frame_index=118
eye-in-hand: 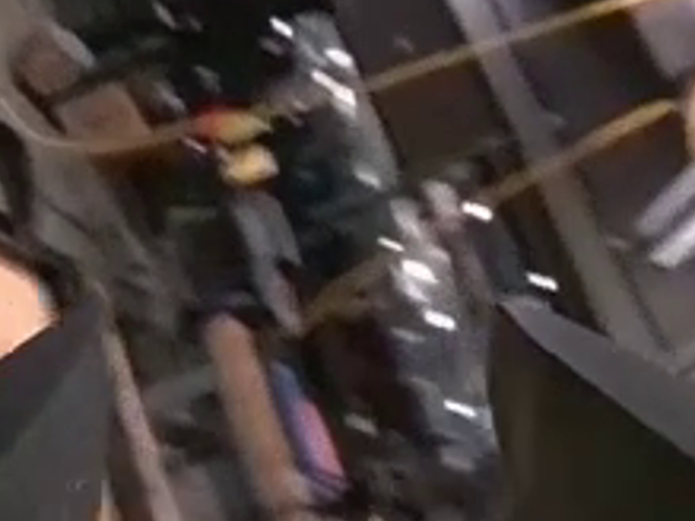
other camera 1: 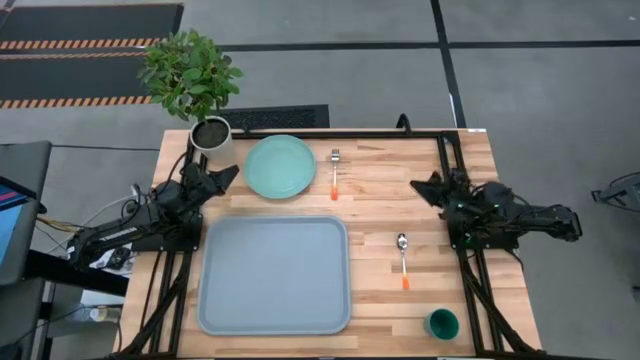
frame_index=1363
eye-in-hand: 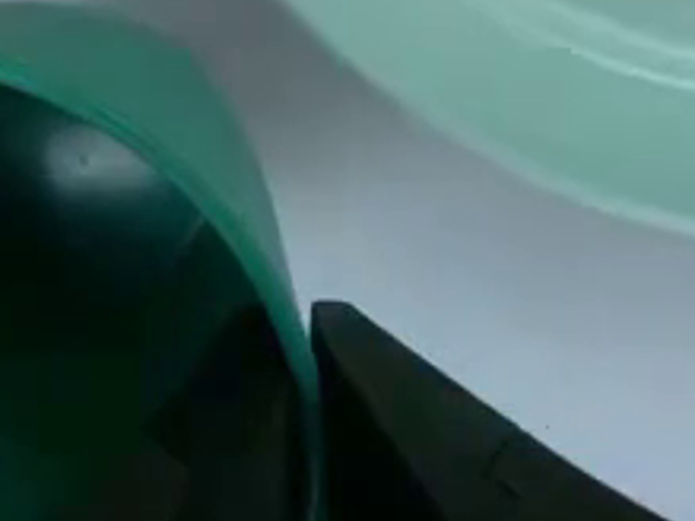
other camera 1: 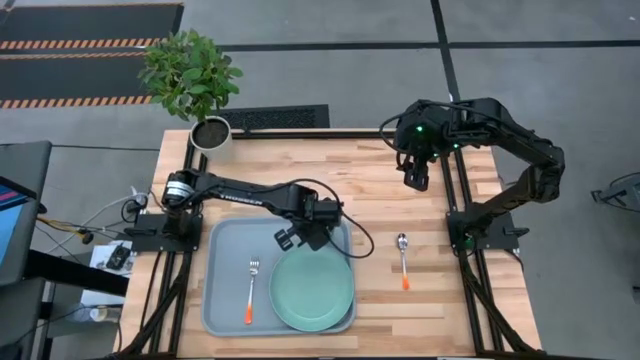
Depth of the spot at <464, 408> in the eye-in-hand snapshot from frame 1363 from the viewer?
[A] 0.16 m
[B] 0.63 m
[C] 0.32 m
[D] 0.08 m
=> D
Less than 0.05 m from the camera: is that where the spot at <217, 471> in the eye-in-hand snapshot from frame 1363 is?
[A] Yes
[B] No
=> B
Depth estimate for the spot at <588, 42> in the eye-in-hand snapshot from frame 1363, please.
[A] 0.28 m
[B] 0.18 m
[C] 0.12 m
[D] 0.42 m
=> B
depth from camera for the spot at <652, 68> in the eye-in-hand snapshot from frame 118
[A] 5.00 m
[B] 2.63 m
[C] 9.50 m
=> A
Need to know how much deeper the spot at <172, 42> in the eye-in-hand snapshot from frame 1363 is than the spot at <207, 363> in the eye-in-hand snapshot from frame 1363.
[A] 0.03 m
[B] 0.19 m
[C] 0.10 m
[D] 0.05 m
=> C
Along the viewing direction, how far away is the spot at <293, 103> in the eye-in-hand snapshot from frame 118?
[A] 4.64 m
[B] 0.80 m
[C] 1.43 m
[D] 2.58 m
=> A
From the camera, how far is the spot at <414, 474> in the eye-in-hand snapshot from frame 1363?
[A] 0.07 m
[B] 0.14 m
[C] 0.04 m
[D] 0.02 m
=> A
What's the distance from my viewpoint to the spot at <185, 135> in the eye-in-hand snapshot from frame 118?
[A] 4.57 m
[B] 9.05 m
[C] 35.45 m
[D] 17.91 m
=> A
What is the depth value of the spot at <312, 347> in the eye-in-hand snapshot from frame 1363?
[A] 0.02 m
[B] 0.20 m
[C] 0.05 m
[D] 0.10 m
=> D
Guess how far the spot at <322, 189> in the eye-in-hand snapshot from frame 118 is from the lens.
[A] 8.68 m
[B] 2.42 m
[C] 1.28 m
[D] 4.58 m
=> D
